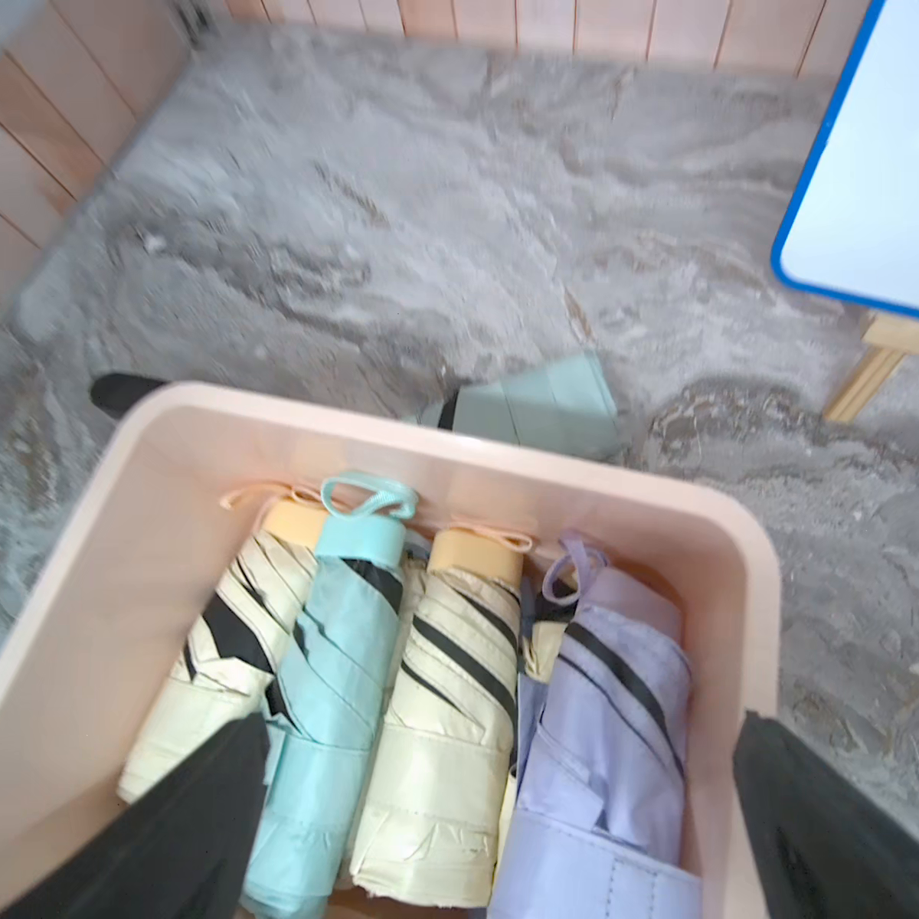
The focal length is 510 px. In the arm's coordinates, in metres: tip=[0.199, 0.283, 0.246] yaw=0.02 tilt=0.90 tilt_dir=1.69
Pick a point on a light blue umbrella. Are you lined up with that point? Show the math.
Light blue umbrella: pixel (344, 636)
Where the gripper would land, going straight down: (546, 724)
Error right in the image ≈ -0.097 m
Error up in the image ≈ 0.034 m
Image right, in the arm's axes = (cos(yaw), sin(yaw)) = (cos(0.02), sin(0.02)) = (1.000, 0.020)
Image up, in the arm's axes = (-sin(yaw), cos(yaw)) = (-0.020, 1.000)
Move = error right × image right + error up × image up = -0.097 × (1.000, 0.020) + 0.034 × (-0.020, 1.000) = (-0.098, 0.032) m
New position = tip + move = (0.199, 0.283) + (-0.098, 0.032) = (0.101, 0.315) m
Length of the move = √((-0.098)² + 0.032²) = 0.103 m
Lined up (within 0.02 m)? 0.103 ≥ 0.02, so no
